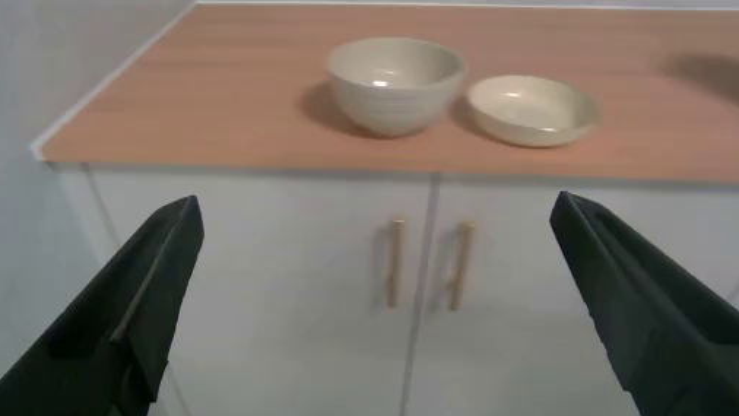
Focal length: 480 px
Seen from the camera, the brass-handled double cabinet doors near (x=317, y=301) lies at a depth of 23 inches.
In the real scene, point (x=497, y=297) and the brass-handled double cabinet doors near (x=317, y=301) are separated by 8 inches, point to point.
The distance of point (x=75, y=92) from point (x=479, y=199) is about 17 inches.
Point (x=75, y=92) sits 19 inches from the camera.
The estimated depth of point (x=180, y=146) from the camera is 19 inches.
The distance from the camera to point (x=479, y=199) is 19 inches.
